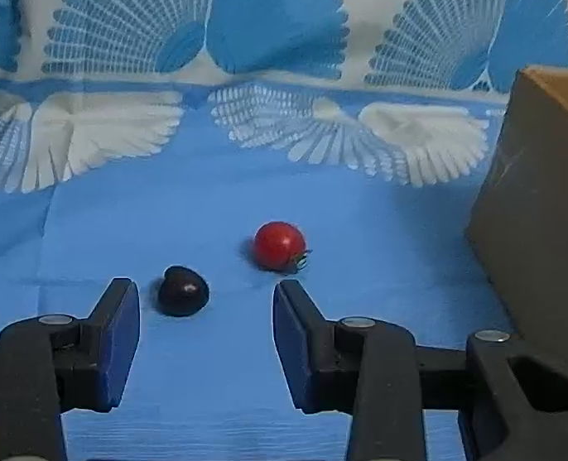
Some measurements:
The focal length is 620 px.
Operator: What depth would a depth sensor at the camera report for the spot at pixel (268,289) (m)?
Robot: 0.378 meters
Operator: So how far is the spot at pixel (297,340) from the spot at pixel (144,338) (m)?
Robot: 0.227 meters
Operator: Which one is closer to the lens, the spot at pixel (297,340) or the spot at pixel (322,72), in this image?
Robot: the spot at pixel (297,340)
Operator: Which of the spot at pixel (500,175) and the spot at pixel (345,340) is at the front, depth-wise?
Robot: the spot at pixel (345,340)
